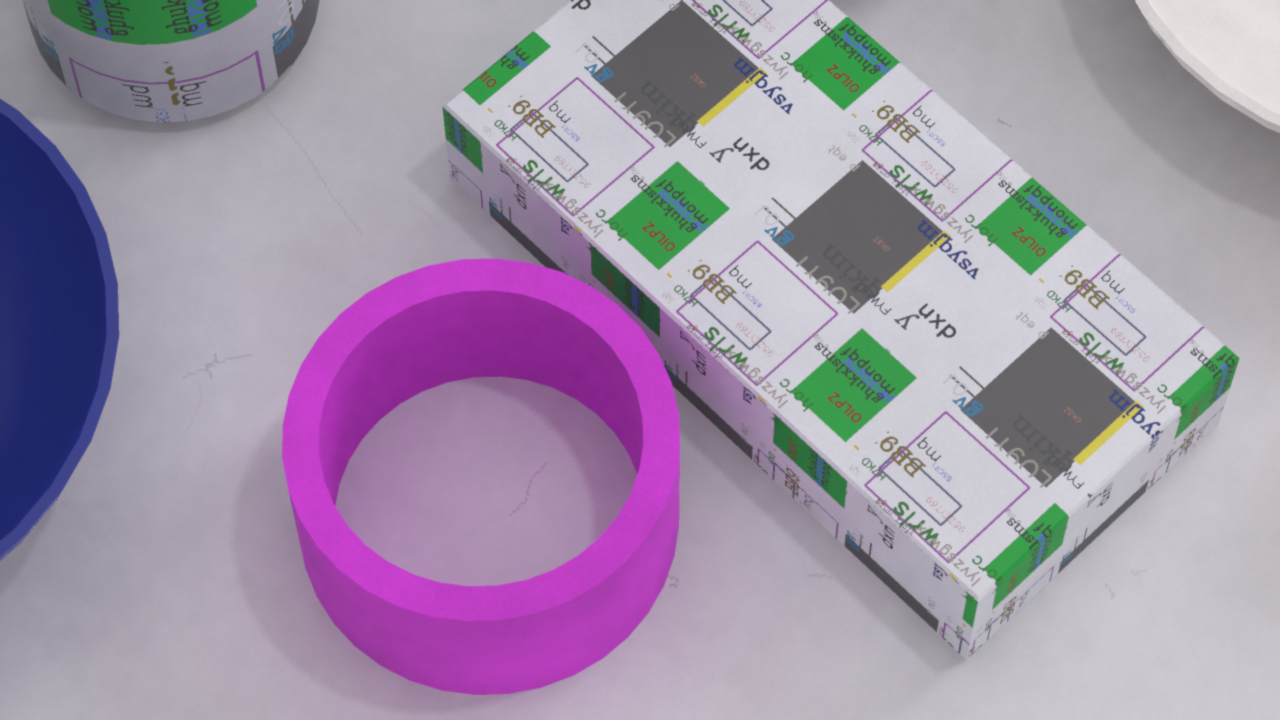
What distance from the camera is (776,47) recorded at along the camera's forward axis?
0.94 meters

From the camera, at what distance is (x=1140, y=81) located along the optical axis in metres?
0.98

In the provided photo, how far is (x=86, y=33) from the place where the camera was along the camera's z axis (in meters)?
0.94

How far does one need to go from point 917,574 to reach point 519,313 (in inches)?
4.49

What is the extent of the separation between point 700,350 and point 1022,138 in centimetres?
11.9

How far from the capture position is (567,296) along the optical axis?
90.0 centimetres

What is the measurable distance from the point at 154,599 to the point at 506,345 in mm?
105

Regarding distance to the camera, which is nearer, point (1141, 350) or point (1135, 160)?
point (1141, 350)

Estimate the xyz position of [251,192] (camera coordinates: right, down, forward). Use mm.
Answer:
(-99, -43, 967)

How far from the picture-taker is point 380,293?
90.0 cm

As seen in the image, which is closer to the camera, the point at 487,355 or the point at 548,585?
the point at 548,585

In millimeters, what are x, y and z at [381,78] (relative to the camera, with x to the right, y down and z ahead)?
(-67, -73, 981)

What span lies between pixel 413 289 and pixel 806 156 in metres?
0.10

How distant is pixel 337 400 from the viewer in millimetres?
902

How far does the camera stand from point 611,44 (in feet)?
3.08

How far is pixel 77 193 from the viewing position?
0.92 meters
